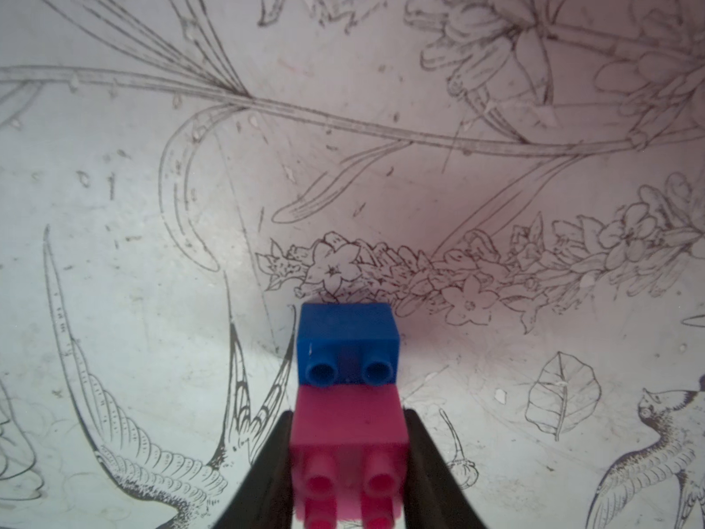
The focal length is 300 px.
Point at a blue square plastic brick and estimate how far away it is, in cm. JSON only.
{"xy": [347, 338], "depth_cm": 8.8}
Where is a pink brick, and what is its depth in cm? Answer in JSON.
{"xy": [347, 428], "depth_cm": 8.0}
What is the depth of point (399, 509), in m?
0.08
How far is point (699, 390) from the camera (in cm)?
13.3
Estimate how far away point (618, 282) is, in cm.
10.9
